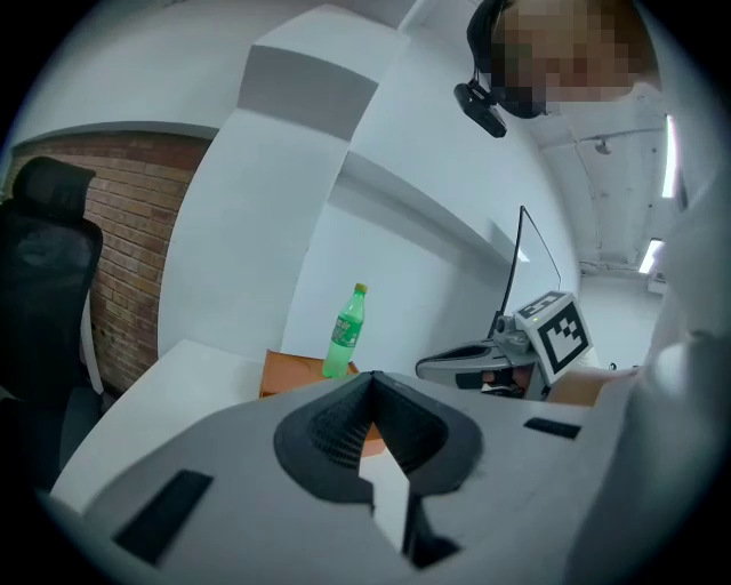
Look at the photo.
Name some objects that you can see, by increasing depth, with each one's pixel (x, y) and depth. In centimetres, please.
- brown cardboard box: [282, 371], 33.8 cm
- green plastic bottle: [350, 321], 37.3 cm

